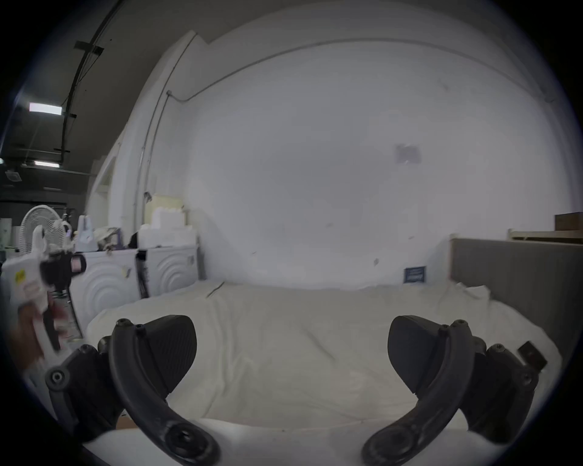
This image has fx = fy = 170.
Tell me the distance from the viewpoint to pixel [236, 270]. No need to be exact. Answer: 1.5 metres
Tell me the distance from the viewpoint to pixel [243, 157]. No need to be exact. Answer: 1.5 metres
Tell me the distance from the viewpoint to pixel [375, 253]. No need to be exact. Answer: 1.1 metres
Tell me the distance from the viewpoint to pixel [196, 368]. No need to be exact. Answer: 0.4 metres
